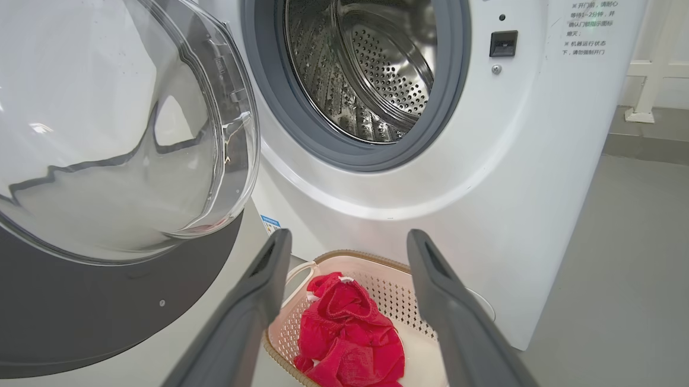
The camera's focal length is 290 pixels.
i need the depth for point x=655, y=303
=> 50.9 cm
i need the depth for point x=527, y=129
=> 29.6 cm
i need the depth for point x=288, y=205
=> 62.4 cm
